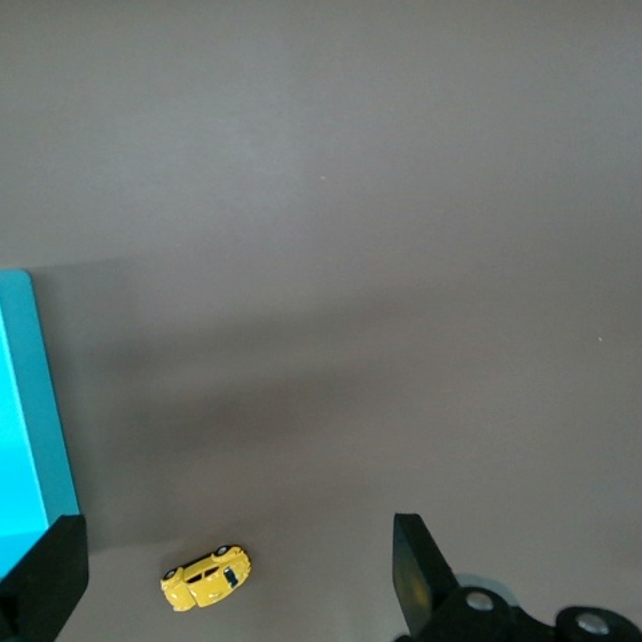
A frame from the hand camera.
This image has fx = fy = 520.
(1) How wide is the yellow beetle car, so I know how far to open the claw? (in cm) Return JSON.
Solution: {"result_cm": 5.0}
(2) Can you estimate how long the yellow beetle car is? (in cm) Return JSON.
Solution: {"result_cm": 10.6}
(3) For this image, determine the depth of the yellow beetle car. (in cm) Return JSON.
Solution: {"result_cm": 58.9}
